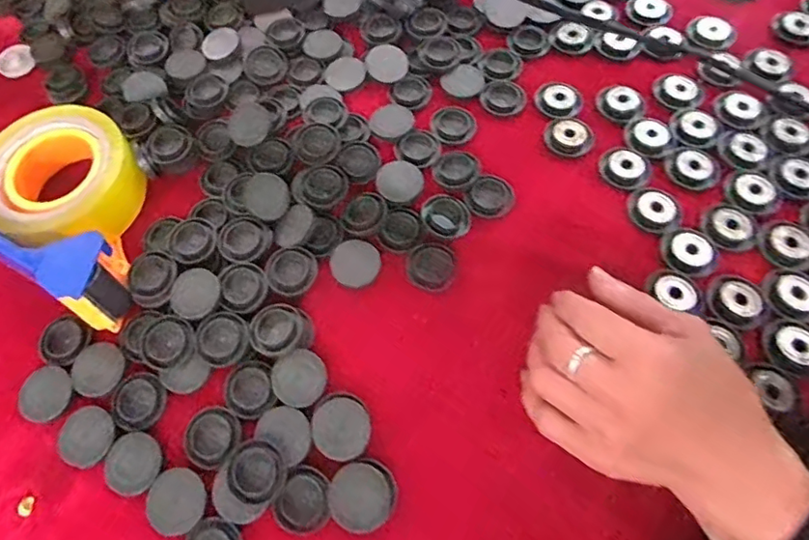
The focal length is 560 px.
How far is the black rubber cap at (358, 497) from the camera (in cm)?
30.5
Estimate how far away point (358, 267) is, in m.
0.369
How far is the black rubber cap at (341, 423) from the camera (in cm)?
32.2
